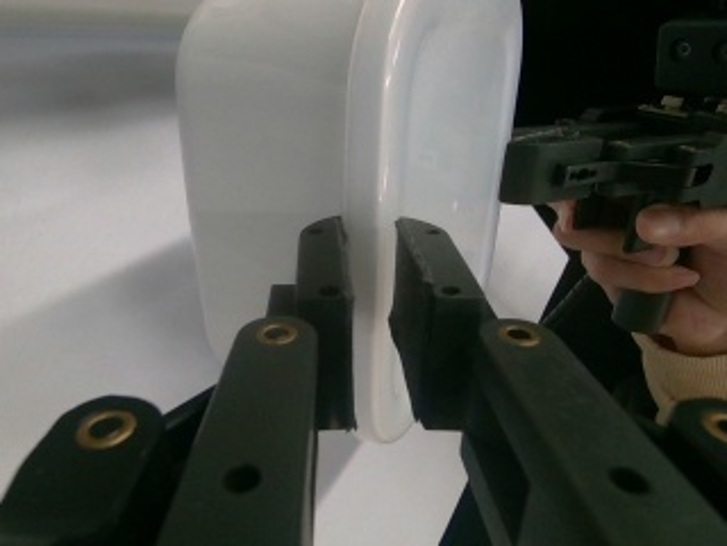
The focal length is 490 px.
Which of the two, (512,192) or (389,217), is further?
(512,192)

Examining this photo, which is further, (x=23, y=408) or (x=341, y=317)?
(x=23, y=408)

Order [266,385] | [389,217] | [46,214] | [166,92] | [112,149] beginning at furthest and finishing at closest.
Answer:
[166,92], [112,149], [46,214], [389,217], [266,385]

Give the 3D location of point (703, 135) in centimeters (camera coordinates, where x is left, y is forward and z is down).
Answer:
(-13.1, 19.7, -5.3)

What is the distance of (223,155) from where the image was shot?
5.60 inches

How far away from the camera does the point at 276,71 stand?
125 mm

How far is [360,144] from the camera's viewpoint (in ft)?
0.36

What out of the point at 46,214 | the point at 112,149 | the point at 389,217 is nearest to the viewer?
the point at 389,217

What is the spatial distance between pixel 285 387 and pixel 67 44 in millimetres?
231

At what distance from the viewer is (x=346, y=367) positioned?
8.7cm

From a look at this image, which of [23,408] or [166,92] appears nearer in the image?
[23,408]

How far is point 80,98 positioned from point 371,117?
168mm

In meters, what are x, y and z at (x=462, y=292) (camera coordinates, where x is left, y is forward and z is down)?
(-0.016, 0.084, 0.003)

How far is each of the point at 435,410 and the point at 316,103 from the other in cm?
7.8

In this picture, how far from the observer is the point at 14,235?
0.17 meters

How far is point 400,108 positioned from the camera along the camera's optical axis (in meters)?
0.11

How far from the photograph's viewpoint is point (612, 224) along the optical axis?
0.24 metres

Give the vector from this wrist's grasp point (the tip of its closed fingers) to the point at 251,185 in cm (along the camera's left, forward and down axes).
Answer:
(3.2, 3.5, -2.1)

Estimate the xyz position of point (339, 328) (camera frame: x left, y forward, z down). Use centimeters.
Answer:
(0.4, 8.4, 0.9)

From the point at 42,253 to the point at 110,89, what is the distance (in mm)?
95

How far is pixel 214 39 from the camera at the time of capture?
0.13 m

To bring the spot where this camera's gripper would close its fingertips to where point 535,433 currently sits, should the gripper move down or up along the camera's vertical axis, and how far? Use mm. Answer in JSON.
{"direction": "down", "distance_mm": 23}

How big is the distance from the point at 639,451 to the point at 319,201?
0.322 ft

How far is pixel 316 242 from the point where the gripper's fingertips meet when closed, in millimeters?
10

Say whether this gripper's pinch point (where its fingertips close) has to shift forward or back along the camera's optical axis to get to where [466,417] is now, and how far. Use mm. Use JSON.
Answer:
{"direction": "back", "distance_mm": 22}

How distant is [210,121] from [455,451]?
0.22m

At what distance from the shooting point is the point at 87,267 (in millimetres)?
180
